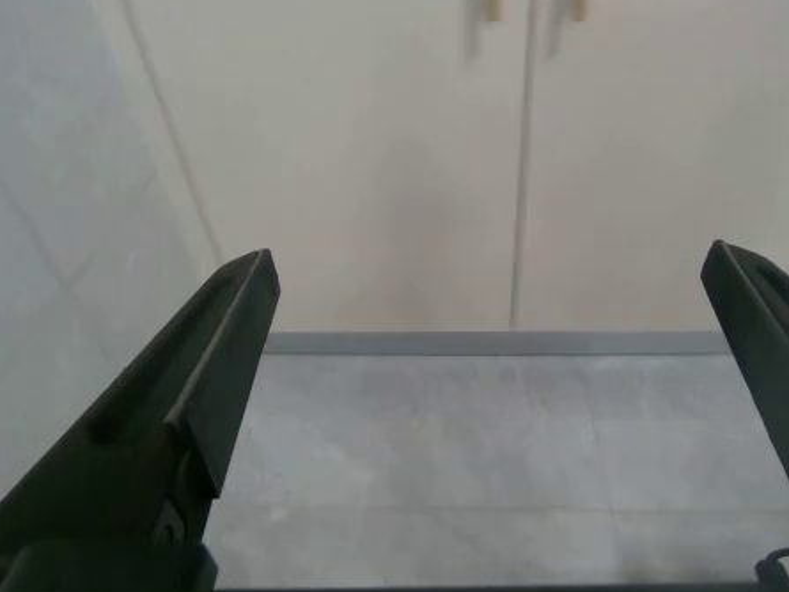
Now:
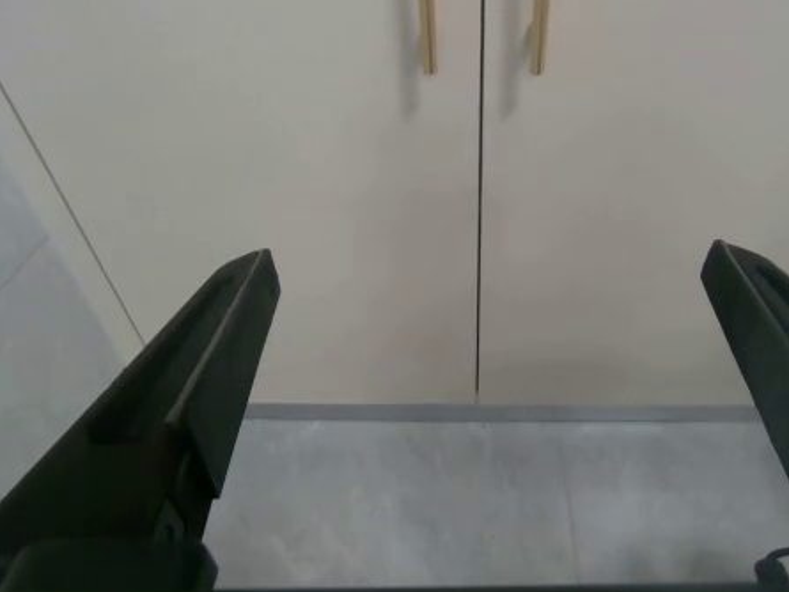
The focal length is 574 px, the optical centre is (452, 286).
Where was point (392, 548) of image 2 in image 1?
[440, 457]
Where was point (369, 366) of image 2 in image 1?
[422, 291]
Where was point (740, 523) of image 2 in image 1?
[746, 435]
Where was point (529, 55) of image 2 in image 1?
[571, 7]
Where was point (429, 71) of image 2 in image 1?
[491, 19]
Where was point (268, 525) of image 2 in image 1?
[328, 440]
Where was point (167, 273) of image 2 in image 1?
[256, 203]
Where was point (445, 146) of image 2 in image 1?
[500, 84]
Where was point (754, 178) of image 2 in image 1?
[754, 113]
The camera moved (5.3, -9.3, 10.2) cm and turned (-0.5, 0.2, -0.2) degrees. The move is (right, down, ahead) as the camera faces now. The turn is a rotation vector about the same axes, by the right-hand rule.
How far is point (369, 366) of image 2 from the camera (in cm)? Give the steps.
Match in image 1: (422, 291)
Lens distortion: small
With the camera's turn undone = (422, 291) rotated by (0.5, -0.2, 0.2) degrees = (420, 286)
Disparity in y = 286 - 366 = -80 px
Pixels from centre = 286 - 286 = 0 px
Depth = (focal length × move down - pixels from centre × move ahead) / disparity = (574 × (-9.3) - 0 × 10.2) / (-80) = (-5338.2 - 0) / (-80) = -5338.2 / (-80) = 66.7 cm
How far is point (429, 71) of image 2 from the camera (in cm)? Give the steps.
Match in image 1: (491, 19)
Lens distortion: small
With the camera's turn undone = (491, 19) rotated by (0.5, -0.2, 0.2) degrees = (490, 13)
Disparity in x = 490 - 429 = 61 px
Pixels from centre = 490 - 452 = 38 px
Depth = (focal length × move right - pixels from centre × move ahead) / disparity = (574 × 5.3 - 38 × 10.2) / 61 = (3042.2 - 387.6) / 61 = 2654.6 / 61 = 43.5 cm
